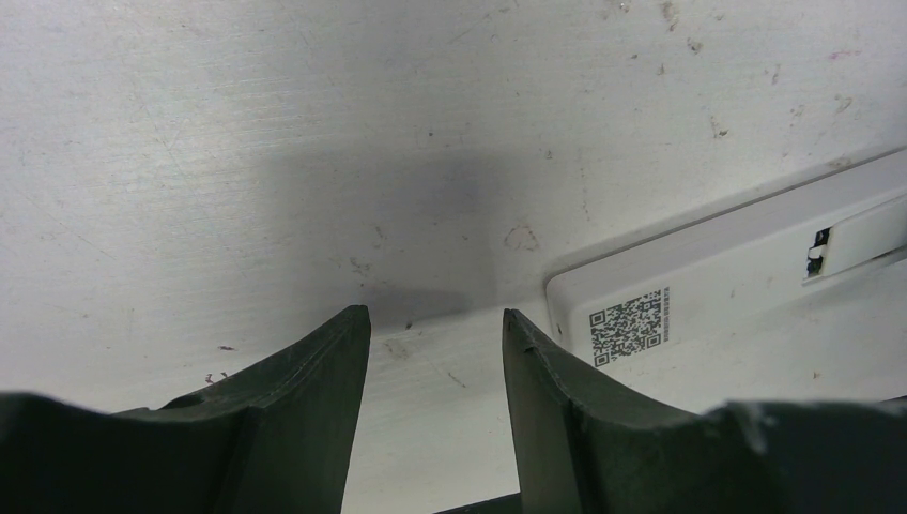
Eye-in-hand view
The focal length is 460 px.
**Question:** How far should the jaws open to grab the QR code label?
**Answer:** The QR code label is roughly 2.8 centimeters across.

